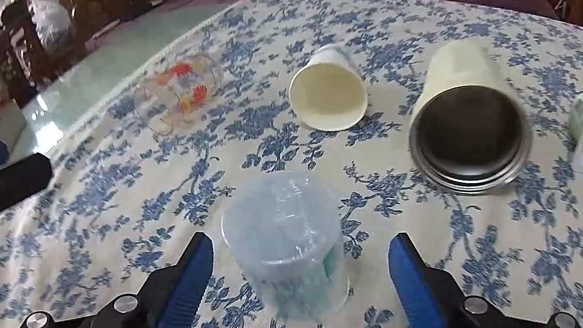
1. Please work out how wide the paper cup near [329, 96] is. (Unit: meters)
0.071 m.
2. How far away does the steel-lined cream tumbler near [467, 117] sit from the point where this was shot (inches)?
9.0 in.
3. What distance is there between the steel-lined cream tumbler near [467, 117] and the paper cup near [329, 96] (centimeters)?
12.8 cm.
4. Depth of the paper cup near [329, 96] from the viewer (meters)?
0.302 m.
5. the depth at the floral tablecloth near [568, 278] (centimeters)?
15.8 cm.
